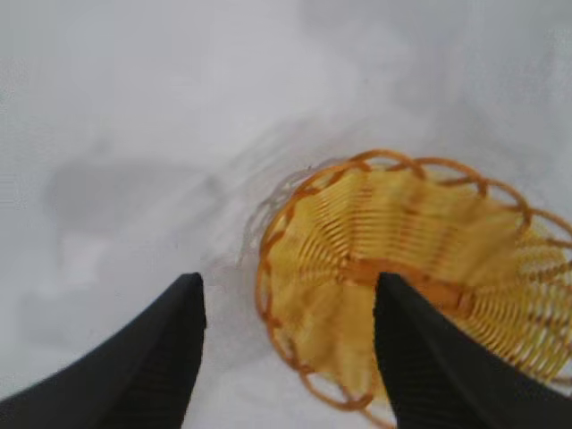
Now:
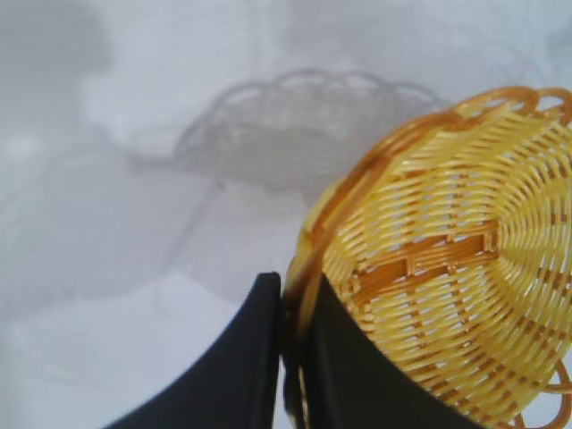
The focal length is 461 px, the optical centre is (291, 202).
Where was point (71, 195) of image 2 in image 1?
[195, 199]
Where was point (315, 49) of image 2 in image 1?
[362, 32]
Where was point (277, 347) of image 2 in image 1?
on the gripper
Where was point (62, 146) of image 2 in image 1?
[180, 161]
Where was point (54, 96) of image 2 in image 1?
[168, 124]
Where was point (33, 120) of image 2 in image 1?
[156, 145]
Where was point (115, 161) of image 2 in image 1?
[222, 164]
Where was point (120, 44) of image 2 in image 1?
[206, 72]
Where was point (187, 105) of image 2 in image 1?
[267, 105]
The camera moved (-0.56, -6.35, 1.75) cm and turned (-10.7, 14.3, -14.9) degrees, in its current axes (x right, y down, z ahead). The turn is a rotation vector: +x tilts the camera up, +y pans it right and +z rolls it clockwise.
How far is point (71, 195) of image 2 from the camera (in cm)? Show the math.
In image 1: (195, 199)
Lens distortion: small
With the camera's turn undone = (195, 199) rotated by (10.7, -14.3, 14.9) degrees = (79, 64)
Parallax in y = 64 - 195 = -131 px
Pixels from centre = 64 - 202 = -138 px
Depth = (focal length × move down - pixels from centre × move ahead) / parallax = (461 × (-6.35) - (-138) × 1.75) / (-131) = (-2927.35 - (-241.5)) / (-131) = -2685.85 / (-131) = 20.5 cm
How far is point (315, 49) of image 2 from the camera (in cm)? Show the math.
In image 1: (362, 32)
Lens distortion: small
With the camera's turn undone = (362, 32) rotated by (10.7, -14.3, 14.9) degrees = (304, -58)
Parallax in y = -58 - 49 = -107 px
Pixels from centre = -58 - 202 = -260 px
Depth = (focal length × move down - pixels from centre × move ahead) / parallax = (461 × (-6.35) - (-260) × 1.75) / (-107) = (-2927.35 - (-455)) / (-107) = -2472.35 / (-107) = 23.1 cm
